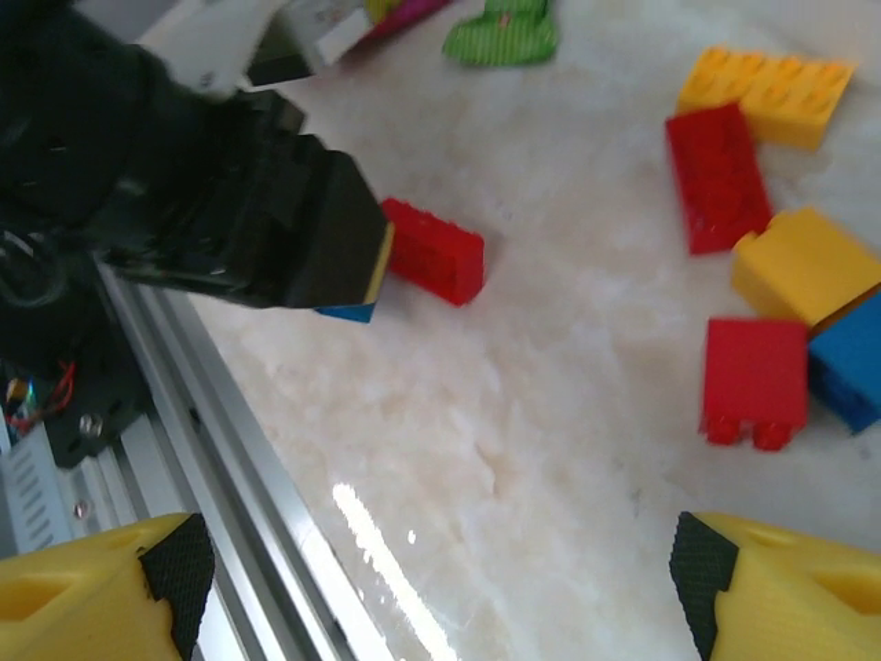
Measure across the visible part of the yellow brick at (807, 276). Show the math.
True span ≈ 4.2 cm
Edge pixels: (771, 221), (833, 314)
Span in pixels = √((833 - 771)² + (314 - 221)²) = 112 px
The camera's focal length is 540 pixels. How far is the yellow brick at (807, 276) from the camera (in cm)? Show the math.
Depth = focal length · true span / span in pixels = 540 · 4.2 / 112 = 20.2 cm
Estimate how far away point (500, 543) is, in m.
0.229
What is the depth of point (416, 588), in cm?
23.4
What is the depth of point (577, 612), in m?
0.209
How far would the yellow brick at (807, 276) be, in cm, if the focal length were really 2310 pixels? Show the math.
Depth = focal length · true span / span in pixels = 2310 · 4.2 / 112 = 86.6 cm
